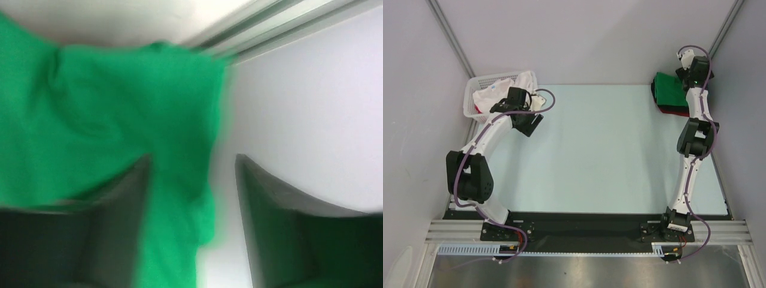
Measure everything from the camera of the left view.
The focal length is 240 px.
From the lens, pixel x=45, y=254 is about 5 cm away.
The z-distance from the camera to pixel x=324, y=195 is 16 cm.
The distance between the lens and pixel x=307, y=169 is 17 cm.
